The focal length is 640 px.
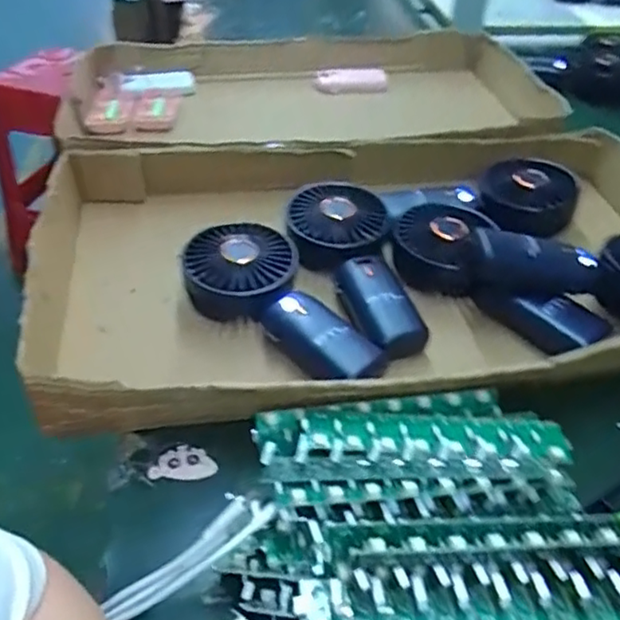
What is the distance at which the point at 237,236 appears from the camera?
500 millimetres

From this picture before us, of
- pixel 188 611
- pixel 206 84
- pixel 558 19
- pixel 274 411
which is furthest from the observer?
pixel 558 19

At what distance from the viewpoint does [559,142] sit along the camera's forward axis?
2.061ft

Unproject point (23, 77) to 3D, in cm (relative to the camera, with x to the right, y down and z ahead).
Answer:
(-62.1, -50.3, 137.9)

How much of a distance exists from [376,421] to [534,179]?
300mm

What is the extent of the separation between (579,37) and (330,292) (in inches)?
25.84

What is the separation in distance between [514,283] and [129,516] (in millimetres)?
310

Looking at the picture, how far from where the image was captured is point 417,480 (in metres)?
0.346

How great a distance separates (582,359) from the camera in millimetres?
409

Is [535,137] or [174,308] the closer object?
[174,308]

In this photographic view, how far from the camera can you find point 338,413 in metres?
0.396

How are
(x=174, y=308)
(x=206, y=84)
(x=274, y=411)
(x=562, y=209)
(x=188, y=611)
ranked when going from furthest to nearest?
(x=206, y=84) → (x=562, y=209) → (x=174, y=308) → (x=274, y=411) → (x=188, y=611)

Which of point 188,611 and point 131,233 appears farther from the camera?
point 131,233

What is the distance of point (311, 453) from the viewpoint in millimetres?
371

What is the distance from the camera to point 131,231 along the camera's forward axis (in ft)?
1.884

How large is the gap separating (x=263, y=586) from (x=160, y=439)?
0.404 ft

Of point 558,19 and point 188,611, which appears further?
point 558,19

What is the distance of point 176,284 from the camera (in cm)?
50.8

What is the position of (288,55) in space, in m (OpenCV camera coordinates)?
(-0.028, -0.334, 0.833)

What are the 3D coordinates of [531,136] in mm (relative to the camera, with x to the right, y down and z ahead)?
(221, -173, 633)

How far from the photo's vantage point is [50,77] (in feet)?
4.614

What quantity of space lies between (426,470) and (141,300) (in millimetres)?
272

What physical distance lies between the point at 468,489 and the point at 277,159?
358mm
